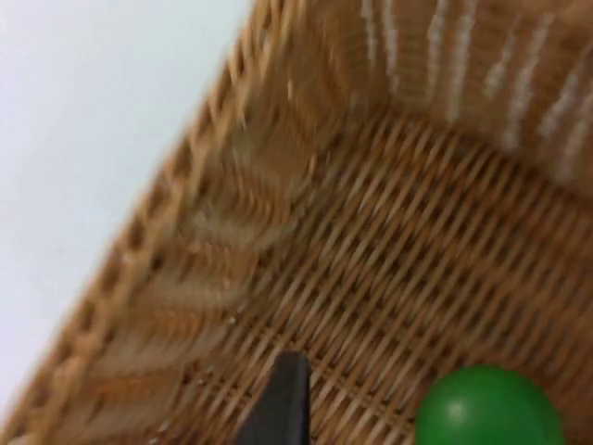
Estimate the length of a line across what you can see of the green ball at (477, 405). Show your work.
Real size ≈ 4.0 cm
Opposite edges: (422, 405), (551, 405)
Size in the image = 551 - 422 = 129 px
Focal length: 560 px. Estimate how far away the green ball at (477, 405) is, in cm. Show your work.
Depth = focal length · real size / size in the image = 560 · 4.0 / 129 = 17.4 cm
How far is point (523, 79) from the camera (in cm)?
18.0
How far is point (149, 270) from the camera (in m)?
0.159
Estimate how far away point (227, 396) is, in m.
0.199
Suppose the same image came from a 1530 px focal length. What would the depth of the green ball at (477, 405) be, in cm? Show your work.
Depth = focal length · real size / size in the image = 1530 · 4.0 / 129 = 47.4 cm
